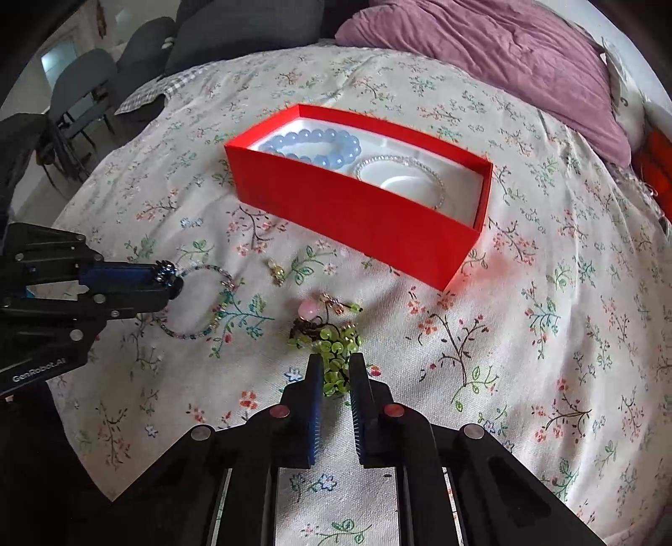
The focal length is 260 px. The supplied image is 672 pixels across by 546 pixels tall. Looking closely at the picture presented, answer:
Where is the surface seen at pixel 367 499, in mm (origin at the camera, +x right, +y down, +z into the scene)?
(15, 103, 100)

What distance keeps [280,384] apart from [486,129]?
374 mm

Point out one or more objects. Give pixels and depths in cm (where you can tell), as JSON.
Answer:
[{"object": "thin beaded bracelet", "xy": [209, 303]}, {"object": "red box", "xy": [357, 210], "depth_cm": 14.5}, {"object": "pink bead", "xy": [308, 310], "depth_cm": 15.6}]

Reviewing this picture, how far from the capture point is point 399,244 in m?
0.148

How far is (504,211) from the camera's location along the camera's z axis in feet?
0.647

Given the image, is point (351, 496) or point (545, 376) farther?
point (545, 376)

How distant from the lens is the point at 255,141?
174 millimetres

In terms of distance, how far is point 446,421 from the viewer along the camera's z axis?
122mm

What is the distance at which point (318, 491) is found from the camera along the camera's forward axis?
0.102 m

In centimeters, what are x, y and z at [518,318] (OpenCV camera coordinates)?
(12.4, 1.6, 14.6)

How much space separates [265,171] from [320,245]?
0.064m

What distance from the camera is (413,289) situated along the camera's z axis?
0.160m

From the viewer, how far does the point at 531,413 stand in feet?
0.390

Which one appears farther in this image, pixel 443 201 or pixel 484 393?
pixel 443 201

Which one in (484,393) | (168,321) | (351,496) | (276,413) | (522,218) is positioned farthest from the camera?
(522,218)

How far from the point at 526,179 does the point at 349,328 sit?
26.5 cm

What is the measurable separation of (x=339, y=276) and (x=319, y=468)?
0.375 feet

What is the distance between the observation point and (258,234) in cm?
18.4
